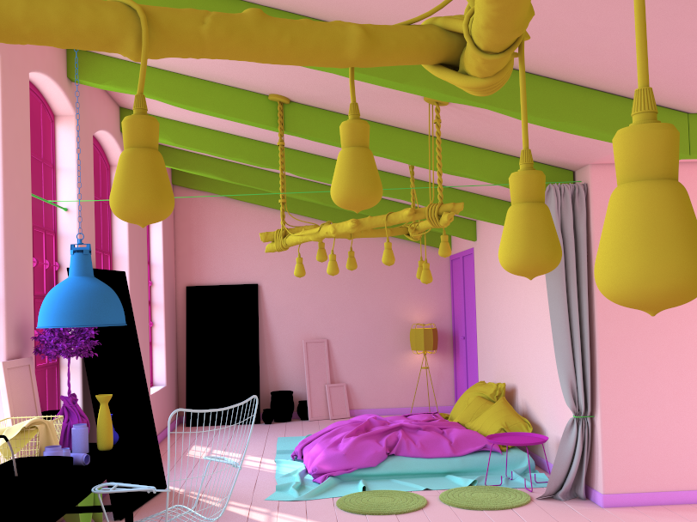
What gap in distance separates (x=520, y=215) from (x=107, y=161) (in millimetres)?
8302

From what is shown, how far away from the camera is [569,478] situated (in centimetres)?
662

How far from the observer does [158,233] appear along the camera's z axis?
11.2 m

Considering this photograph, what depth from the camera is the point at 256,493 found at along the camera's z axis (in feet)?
23.9

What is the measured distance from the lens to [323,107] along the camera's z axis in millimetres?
6773

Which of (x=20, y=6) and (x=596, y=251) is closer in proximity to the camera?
(x=20, y=6)

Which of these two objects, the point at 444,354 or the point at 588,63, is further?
the point at 444,354

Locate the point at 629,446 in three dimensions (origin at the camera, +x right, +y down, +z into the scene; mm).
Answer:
(2393, 1578, 6467)

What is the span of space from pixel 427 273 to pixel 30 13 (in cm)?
523

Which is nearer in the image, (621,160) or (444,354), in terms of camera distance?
(621,160)

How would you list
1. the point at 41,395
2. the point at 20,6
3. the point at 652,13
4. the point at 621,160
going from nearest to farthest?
the point at 621,160 → the point at 20,6 → the point at 652,13 → the point at 41,395

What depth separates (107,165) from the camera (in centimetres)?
886

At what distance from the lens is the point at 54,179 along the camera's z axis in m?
6.87

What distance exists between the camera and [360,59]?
4.66ft

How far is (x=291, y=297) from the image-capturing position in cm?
1236

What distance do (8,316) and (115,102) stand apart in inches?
158

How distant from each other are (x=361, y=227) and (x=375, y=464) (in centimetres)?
293

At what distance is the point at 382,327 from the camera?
489 inches

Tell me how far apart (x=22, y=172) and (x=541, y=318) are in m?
5.16

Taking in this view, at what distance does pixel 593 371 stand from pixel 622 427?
522mm

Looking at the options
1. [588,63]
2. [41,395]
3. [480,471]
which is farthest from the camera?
[480,471]

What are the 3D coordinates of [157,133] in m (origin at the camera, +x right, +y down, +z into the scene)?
(-0.31, -0.20, 1.23)

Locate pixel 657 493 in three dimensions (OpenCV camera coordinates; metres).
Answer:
(2.63, 1.98, 6.45)
